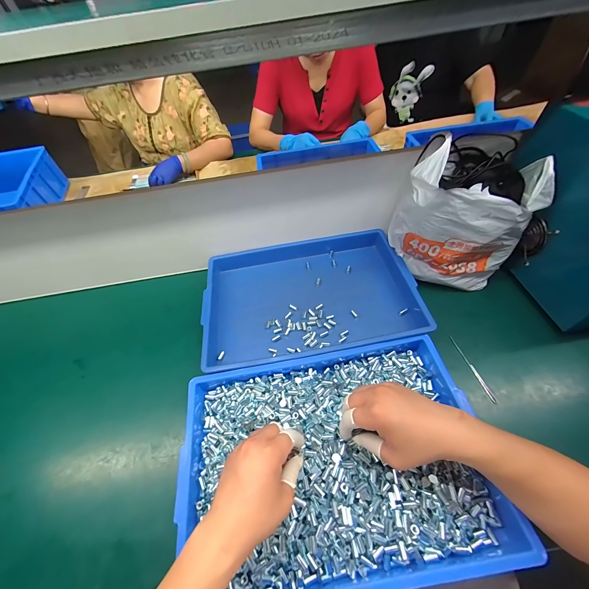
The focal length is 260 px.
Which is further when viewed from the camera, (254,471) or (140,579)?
(140,579)

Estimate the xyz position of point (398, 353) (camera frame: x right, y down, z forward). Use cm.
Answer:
(19.2, 10.9, 47.7)

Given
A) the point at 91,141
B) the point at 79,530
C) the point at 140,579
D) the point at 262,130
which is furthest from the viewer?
the point at 91,141

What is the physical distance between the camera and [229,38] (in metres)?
0.27

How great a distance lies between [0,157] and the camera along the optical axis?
83.9 cm

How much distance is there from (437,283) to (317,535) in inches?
18.68

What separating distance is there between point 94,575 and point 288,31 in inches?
27.50

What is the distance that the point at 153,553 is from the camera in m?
0.35

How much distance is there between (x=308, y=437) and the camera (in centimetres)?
37.7

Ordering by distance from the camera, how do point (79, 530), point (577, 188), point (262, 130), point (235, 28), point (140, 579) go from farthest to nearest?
point (262, 130), point (577, 188), point (79, 530), point (140, 579), point (235, 28)

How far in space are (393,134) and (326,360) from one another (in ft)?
3.09

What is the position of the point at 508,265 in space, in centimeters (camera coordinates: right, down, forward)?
(45.3, -6.2, 54.7)

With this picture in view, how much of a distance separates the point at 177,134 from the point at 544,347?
1246 millimetres

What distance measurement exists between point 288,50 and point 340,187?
41.9 cm

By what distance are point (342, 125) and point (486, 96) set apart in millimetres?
529

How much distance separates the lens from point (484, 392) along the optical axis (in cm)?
42.9

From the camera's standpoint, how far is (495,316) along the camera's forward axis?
1.663 ft

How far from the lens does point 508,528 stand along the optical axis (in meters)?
0.32

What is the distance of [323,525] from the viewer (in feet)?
1.07

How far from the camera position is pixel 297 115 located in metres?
1.01

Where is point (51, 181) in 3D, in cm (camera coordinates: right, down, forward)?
(-81.2, -37.6, 86.4)

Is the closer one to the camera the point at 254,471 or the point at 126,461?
the point at 254,471

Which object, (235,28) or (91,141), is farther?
(91,141)
